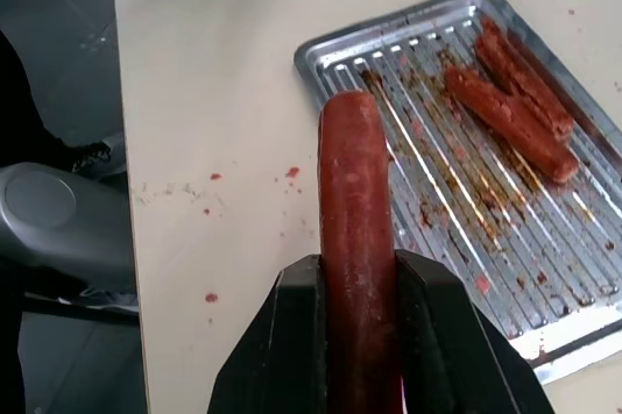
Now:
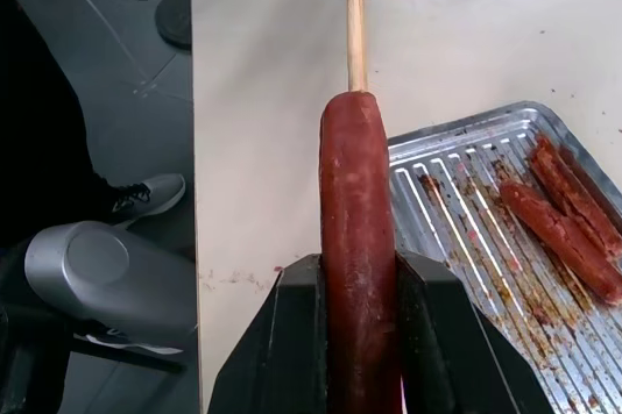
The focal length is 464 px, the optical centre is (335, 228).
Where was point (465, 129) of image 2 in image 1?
[407, 20]
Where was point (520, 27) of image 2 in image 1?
out of view
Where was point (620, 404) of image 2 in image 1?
[568, 277]
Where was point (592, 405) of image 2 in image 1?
[540, 281]
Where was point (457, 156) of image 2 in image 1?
[400, 49]
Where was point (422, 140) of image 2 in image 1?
[362, 33]
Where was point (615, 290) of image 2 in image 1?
[562, 166]
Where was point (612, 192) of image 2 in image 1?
[560, 71]
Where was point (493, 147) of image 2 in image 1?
[437, 37]
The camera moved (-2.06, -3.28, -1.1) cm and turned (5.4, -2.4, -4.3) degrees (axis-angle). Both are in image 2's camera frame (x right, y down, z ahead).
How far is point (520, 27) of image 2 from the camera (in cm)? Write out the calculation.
Same point in image 1: out of view, so can't triangulate
Estimated depth ≈ 36.7 cm
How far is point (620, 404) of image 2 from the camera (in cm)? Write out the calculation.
Same point in image 1: (568, 277)
Lens distortion: small
Without the rotation = (568, 277) rotated by (-5.4, 2.4, 4.3) degrees = (591, 342)
Disparity in y = 342 - 404 = -62 px
Pixels from centre = 342 - 228 = 114 px
Depth = (focal length × move down - pixels from centre × move ahead) / disparity = (464 × (-3.28) - 114 × (-1.1)) / (-62) = (-1521.92 - (-125.4)) / (-62) = -1396.52 / (-62) = 22.5 cm
